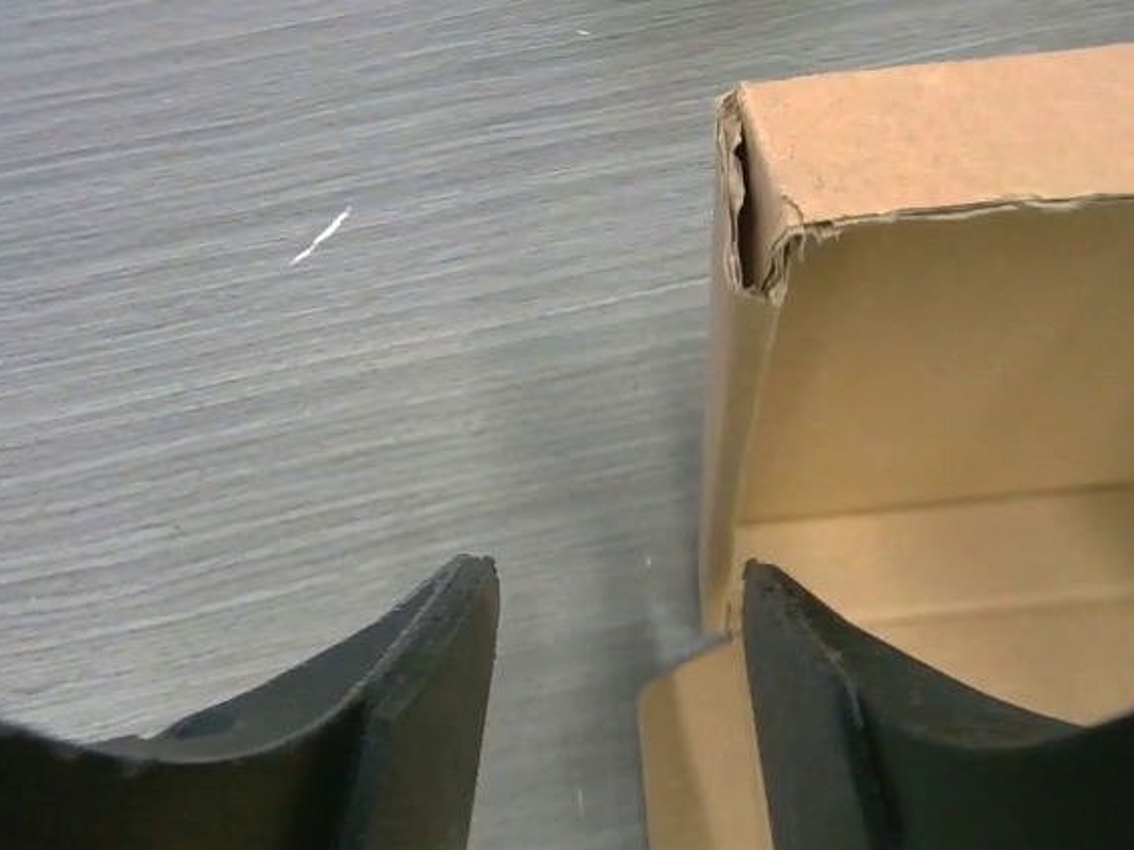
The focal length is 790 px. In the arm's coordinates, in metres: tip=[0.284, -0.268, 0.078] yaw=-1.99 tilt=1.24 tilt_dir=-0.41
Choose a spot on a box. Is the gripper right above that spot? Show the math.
Box: at (1022, 448)
Going straight down, the gripper lands at: (626, 639)
Offset right in the picture ≈ 0.090 m
Offset up in the picture ≈ 0.035 m
Picture right, in the arm's axes = (cos(yaw), sin(yaw)) = (cos(-1.99), sin(-1.99)) = (-0.407, -0.913)
Picture up, in the arm's axes = (-sin(yaw), cos(yaw)) = (0.913, -0.407)
Move = offset right · picture right + offset up · picture up = 0.090 · (-0.407, -0.913) + 0.035 · (0.913, -0.407) = (-0.005, -0.096) m
Goal = tip + move = (0.284, -0.268) + (-0.005, -0.096) = (0.279, -0.364) m
Length of the move = √((-0.005)² + (-0.096)²) = 0.096 m
Lined up (within 0.02 m)? 0.096 ≥ 0.02, so no
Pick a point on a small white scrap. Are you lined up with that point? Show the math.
Small white scrap: at (345, 212)
Going straight down, the gripper lands at: (626, 639)
Offset right in the picture ≈ -0.089 m
Offset up in the picture ≈ 0.134 m
Picture right, in the arm's axes = (cos(yaw), sin(yaw)) = (cos(-1.99), sin(-1.99)) = (-0.407, -0.913)
Picture up, in the arm's axes = (-sin(yaw), cos(yaw)) = (0.913, -0.407)
Move = offset right · picture right + offset up · picture up = -0.089 · (-0.407, -0.913) + 0.134 · (0.913, -0.407) = (0.159, 0.027) m
Goal = tip + move = (0.284, -0.268) + (0.159, 0.027) = (0.443, -0.241) m
Length of the move = √(0.159² + 0.027²) = 0.161 m
Lined up (within 0.02 m)? 0.161 ≥ 0.02, so no
